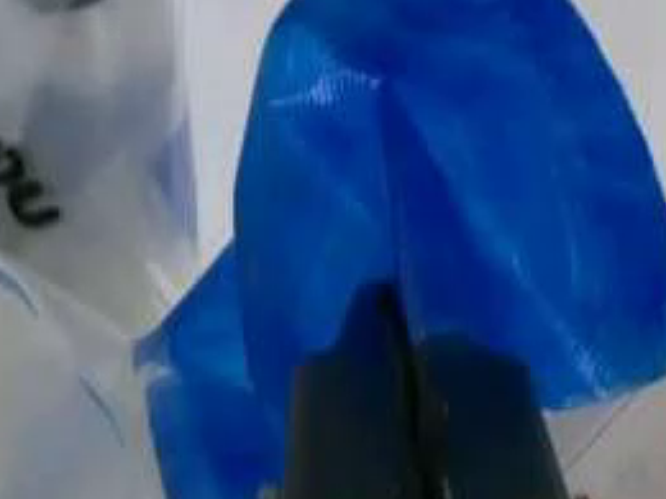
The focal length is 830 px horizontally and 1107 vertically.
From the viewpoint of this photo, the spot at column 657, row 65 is 549 mm away.
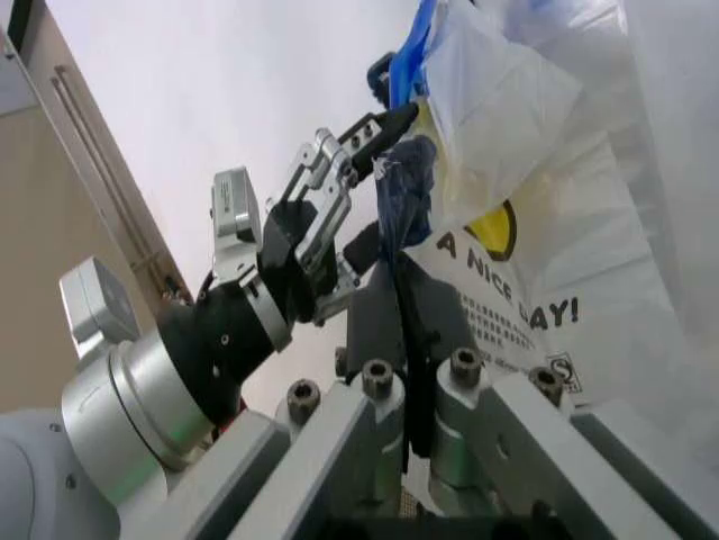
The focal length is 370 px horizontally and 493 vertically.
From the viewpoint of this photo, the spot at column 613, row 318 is 419 mm away.
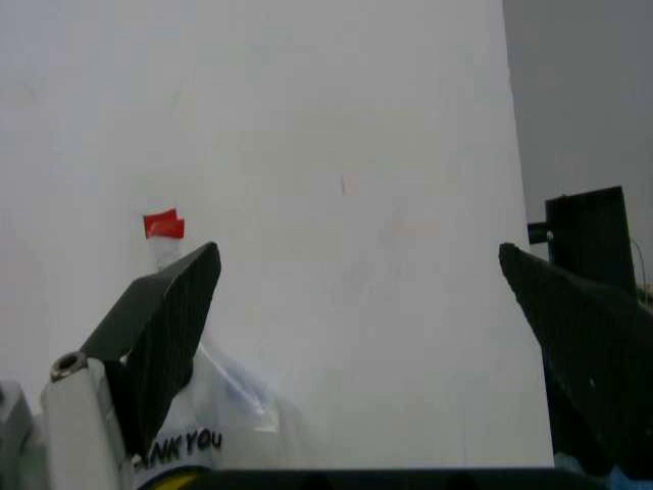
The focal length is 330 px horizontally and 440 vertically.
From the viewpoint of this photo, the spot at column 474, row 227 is 443 mm away.
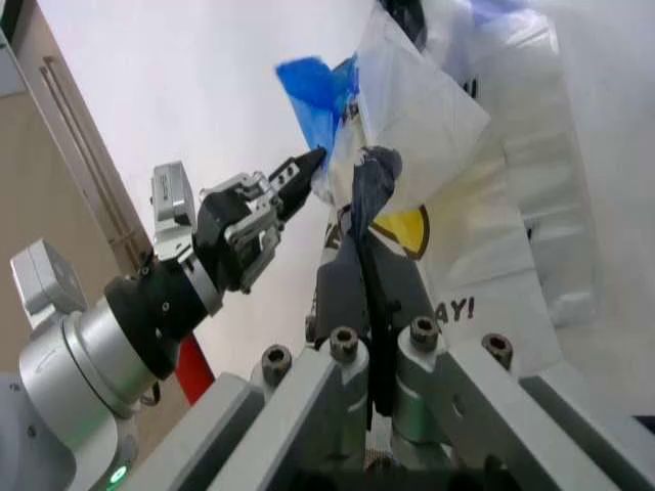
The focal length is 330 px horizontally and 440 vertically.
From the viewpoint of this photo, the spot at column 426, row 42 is 398 mm away.
